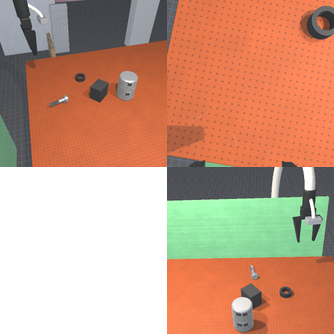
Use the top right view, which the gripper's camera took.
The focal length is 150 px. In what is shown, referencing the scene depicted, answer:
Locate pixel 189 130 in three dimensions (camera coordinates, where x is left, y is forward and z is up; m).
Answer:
(0.099, 0.248, -0.076)

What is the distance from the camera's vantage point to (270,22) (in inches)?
10.36

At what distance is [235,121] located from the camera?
25.3cm

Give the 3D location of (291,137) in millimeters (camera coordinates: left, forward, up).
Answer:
(-68, 256, -90)

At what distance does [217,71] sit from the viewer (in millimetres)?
255

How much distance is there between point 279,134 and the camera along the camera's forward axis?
0.838 feet

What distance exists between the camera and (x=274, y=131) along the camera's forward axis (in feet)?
0.838

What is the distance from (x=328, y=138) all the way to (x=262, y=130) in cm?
11.2

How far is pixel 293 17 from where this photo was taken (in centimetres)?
26.6

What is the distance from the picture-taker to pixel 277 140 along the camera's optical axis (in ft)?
0.837

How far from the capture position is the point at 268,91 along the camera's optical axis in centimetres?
25.8

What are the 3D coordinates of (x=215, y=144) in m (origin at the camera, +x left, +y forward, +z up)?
(0.056, 0.249, -0.099)

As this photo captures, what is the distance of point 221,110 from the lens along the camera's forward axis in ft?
0.828
